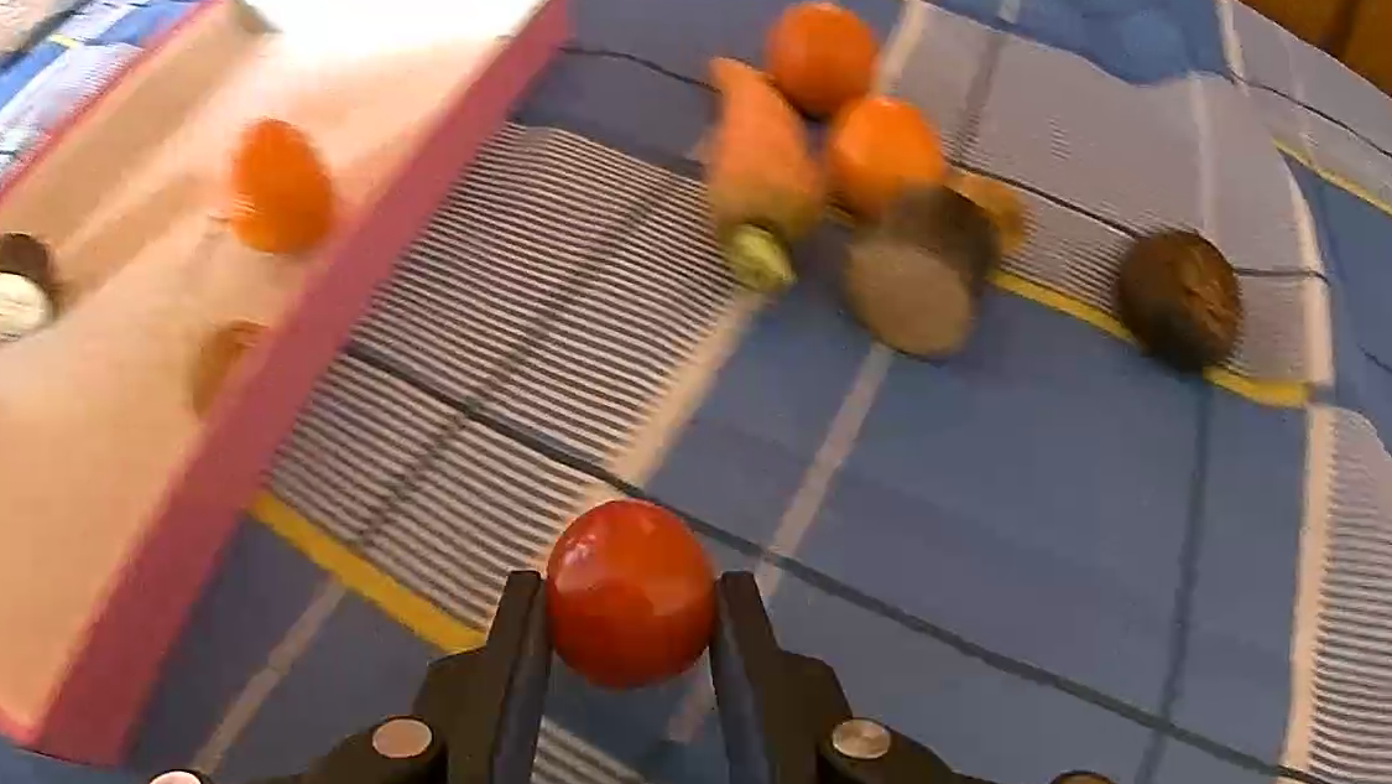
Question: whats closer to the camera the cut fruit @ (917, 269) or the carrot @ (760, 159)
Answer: It's the cut fruit.

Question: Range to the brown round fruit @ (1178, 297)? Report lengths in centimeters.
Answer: About 16.5 centimeters.

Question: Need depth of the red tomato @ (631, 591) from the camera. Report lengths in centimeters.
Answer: I'd estimate 11.1 centimeters.

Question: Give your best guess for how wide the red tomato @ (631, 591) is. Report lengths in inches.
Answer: Something like 1.0 inches.

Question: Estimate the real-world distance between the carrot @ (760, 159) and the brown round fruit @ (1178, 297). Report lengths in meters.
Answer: About 0.122 meters, straight-line.

